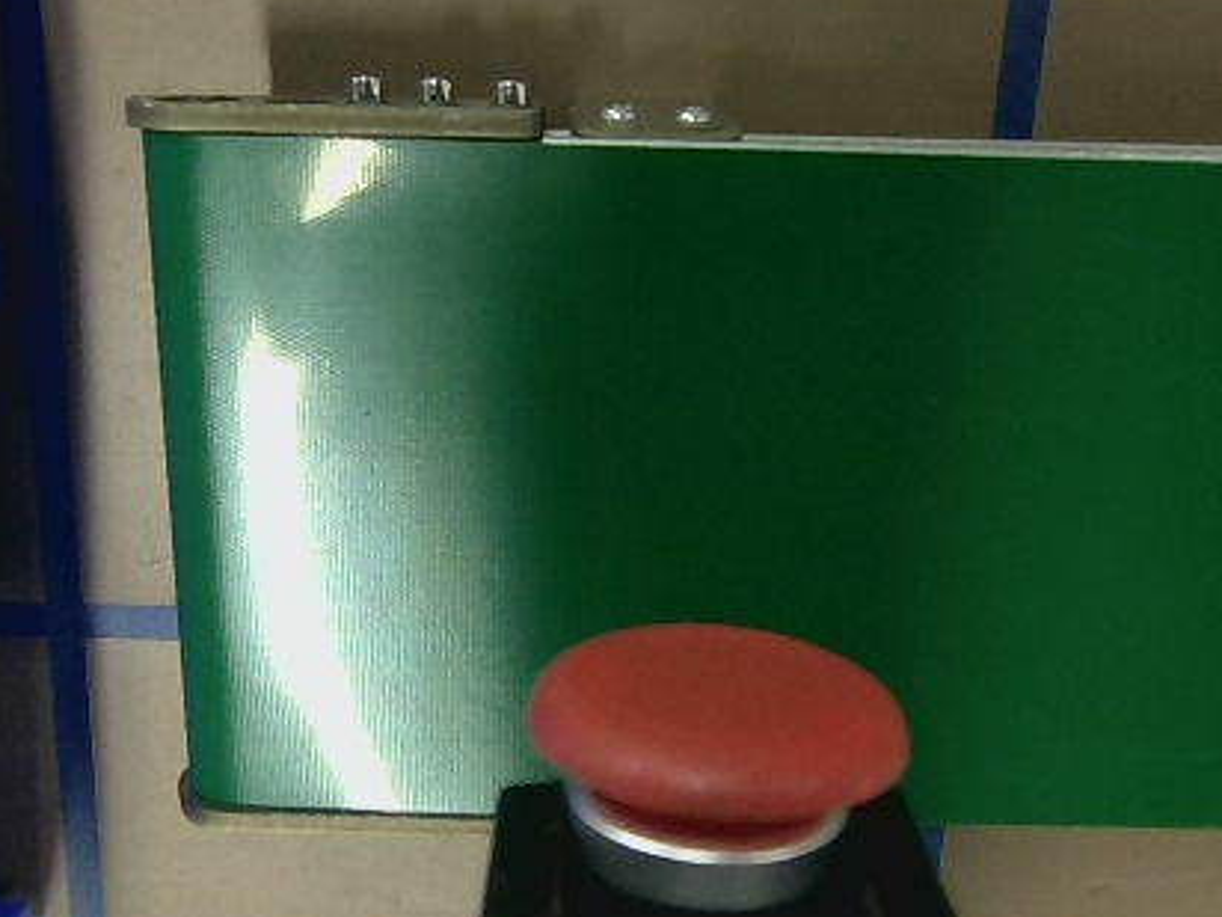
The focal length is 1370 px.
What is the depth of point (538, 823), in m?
0.146
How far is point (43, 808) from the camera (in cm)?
38.7
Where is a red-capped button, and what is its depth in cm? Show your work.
Position in the image: (701, 731)
Endpoints: (529, 730), (906, 730)
Apparent span = 906 − 529 = 377 px
Real span ≈ 4.2 cm
Distance from the camera = focal length × real span / apparent span = 1370 × 4.2 / 377 = 15.3 cm
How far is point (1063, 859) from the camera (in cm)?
39.3
